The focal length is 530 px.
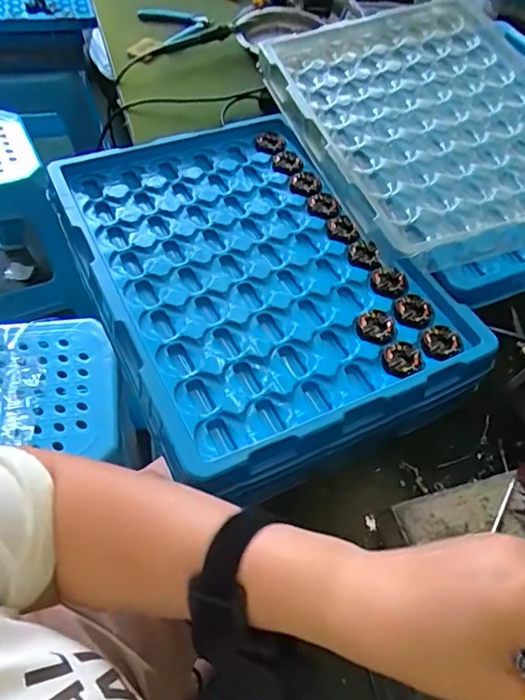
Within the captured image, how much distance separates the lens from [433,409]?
1.424 ft

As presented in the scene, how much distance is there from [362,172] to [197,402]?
0.28 m

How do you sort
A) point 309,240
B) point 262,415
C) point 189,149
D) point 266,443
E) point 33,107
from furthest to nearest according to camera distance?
point 33,107 > point 189,149 > point 309,240 > point 262,415 > point 266,443

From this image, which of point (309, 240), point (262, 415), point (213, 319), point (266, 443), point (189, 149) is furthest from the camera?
point (189, 149)

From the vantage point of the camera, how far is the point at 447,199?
1.644 ft

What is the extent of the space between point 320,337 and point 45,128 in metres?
1.89

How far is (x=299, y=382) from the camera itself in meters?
0.41

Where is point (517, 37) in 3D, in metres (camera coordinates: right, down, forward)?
(0.292, -0.358, 0.618)

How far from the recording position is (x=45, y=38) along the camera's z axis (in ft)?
4.34

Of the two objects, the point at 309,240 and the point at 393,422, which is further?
the point at 309,240

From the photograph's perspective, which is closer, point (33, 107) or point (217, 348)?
point (217, 348)

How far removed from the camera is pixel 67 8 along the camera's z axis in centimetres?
129.6

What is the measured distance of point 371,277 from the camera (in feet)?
1.56

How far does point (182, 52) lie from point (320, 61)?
0.28 m

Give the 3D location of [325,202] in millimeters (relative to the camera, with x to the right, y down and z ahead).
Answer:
(63, -146, 533)

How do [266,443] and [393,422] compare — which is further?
[393,422]

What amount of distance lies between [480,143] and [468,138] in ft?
0.05

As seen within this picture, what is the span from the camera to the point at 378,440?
1.371 feet

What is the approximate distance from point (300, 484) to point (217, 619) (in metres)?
0.16

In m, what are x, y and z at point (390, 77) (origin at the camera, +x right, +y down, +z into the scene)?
(0.144, -0.306, 0.607)

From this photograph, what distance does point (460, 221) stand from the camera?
0.49 meters

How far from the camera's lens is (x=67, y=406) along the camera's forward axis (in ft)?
2.64

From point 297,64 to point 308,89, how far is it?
0.172 feet
